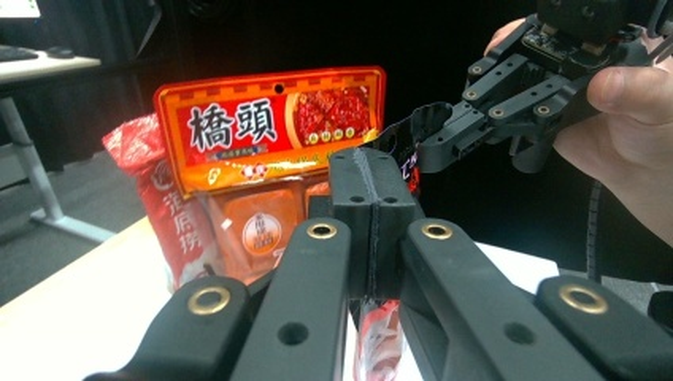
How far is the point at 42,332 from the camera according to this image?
0.330 m

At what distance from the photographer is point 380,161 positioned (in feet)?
0.404

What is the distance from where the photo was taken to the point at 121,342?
12.75 inches

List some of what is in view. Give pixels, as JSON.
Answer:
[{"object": "packet", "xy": [376, 342]}]

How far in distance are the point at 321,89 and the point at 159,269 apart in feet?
0.974

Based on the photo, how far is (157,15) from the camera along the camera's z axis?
3.852 feet

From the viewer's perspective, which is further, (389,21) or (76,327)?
(389,21)

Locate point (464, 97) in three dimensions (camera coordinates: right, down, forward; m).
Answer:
(0.074, -0.054, 0.198)

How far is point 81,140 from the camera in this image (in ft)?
6.832

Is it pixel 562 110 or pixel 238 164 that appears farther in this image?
pixel 238 164

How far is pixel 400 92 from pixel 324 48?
0.906 ft

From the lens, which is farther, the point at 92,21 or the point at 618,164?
the point at 92,21

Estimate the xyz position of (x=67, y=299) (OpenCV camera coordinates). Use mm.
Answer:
(-290, 117, 369)

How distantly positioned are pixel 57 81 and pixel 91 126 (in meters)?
1.342

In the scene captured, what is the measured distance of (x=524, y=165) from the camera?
276mm

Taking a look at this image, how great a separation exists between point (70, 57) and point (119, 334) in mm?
1270

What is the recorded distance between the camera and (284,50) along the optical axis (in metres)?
1.123

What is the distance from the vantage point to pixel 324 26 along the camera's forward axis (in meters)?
1.032
